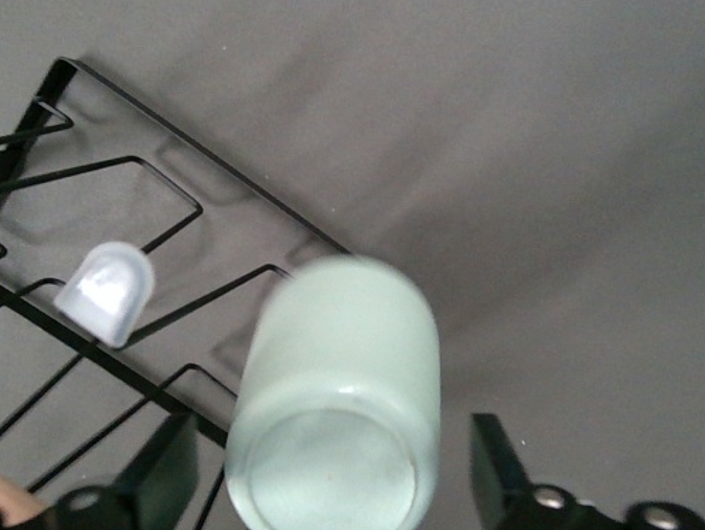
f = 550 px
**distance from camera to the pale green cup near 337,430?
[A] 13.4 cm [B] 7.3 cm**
[A] 13.4 cm

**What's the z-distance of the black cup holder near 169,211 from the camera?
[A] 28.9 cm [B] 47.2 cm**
[A] 28.9 cm

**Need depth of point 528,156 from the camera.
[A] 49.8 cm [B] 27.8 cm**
[B] 27.8 cm

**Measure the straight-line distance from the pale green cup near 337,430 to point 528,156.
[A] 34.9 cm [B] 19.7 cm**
[B] 19.7 cm

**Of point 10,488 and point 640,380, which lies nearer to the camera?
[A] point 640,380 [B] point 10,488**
[B] point 10,488

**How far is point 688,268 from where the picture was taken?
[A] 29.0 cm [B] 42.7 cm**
[A] 29.0 cm

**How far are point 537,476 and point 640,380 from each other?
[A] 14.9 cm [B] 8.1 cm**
[B] 8.1 cm

